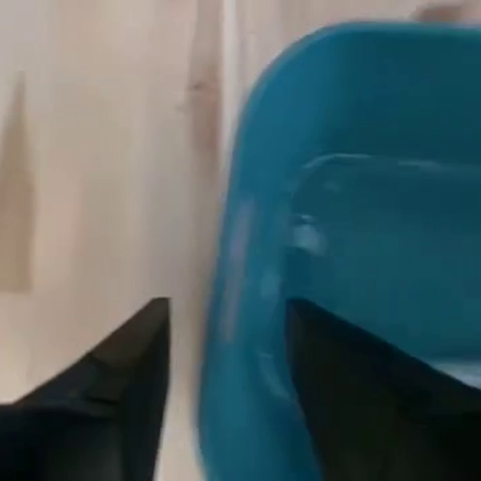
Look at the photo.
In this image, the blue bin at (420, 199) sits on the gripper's right.
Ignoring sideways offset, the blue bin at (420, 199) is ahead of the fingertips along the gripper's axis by 83 millimeters.
